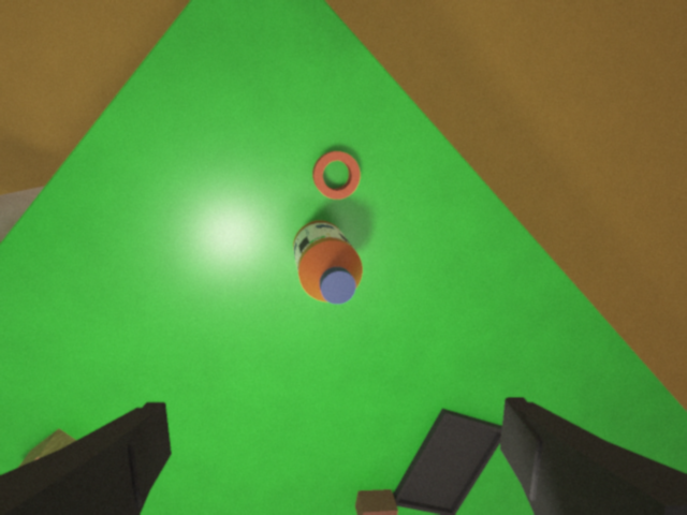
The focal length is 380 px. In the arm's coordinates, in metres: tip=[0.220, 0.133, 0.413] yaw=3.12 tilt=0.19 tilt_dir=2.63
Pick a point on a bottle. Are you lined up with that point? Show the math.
Bottle: pixel (326, 263)
Where the gripper would land: (287, 212)
Error right in the image ≈ 0.030 m
Error up in the image ≈ -0.025 m
Image right, in the arm's axes = (cos(yaw), sin(yaw)) = (cos(3.12), sin(3.12)) = (-1.000, 0.022)
Image up, in the arm's axes = (-sin(yaw), cos(yaw)) = (-0.022, -1.000)
Move = error right × image right + error up × image up = 0.030 × (-1.000, 0.022) + (-0.025) × (-0.022, -1.000) = (-0.029, 0.026) m
New position = tip + move = (0.220, 0.133) + (-0.029, 0.026) = (0.191, 0.159) m
Distance to move = √((-0.029)² + 0.026²) = 0.039 m
Lined up (within 0.02 m)? 0.039 ≥ 0.02, so no
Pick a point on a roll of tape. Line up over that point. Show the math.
Roll of tape: pixel (351, 177)
Where the gripper would land: (287, 212)
Error right in the image ≈ 0.070 m
Error up in the image ≈ 0.040 m
Image right, in the arm's axes = (cos(yaw), sin(yaw)) = (cos(3.12), sin(3.12)) = (-1.000, 0.022)
Image up, in the arm's axes = (-sin(yaw), cos(yaw)) = (-0.022, -1.000)
Move = error right × image right + error up × image up = 0.070 × (-1.000, 0.022) + 0.040 × (-0.022, -1.000) = (-0.071, -0.038) m
New position = tip + move = (0.220, 0.133) + (-0.071, -0.038) = (0.149, 0.095) m
Distance to move = √((-0.071)² + (-0.038)²) = 0.081 m
Lined up to begin with (within 0.02 m)? 0.081 ≥ 0.02, so no
